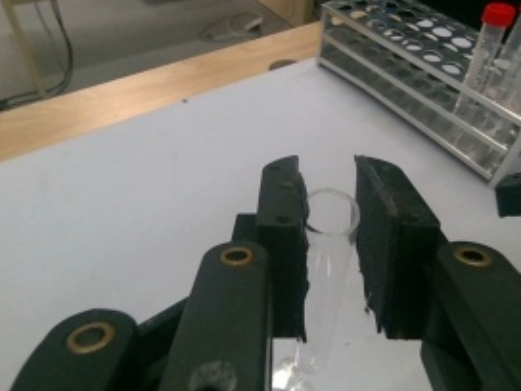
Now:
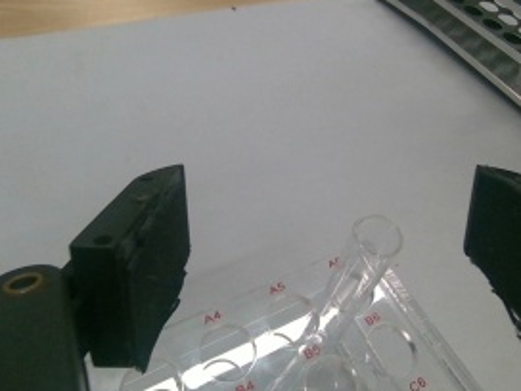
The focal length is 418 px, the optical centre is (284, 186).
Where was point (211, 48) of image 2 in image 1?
[166, 146]
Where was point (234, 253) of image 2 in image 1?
hidden
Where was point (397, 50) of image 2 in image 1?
[341, 117]
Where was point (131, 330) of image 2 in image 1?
on the gripper
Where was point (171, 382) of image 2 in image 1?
out of view
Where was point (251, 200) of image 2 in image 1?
hidden
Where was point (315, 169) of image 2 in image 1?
hidden
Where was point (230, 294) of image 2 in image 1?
out of view
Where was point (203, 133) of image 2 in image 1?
[163, 237]
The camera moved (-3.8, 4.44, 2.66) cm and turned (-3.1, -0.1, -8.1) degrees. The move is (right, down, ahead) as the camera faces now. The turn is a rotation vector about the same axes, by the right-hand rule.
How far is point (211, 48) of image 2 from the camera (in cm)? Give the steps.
Match in image 1: (166, 146)
Lens distortion: small
With the camera's turn undone = (166, 146) rotated by (3.1, 0.1, 8.1) degrees = (174, 107)
Disparity in y = 107 - 48 = 59 px
Pixels from centre = 107 - 186 = -79 px
Depth = (focal length · move down - pixels from centre · move ahead) / disparity = (418 · 4.44 - (-79) · 2.66) / 59 = (1855.92 - (-210.14)) / 59 = 2066.06 / 59 = 35.0 cm
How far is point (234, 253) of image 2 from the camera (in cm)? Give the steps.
Match in image 1: hidden, so can't triangulate
Depth ≈ 23.1 cm
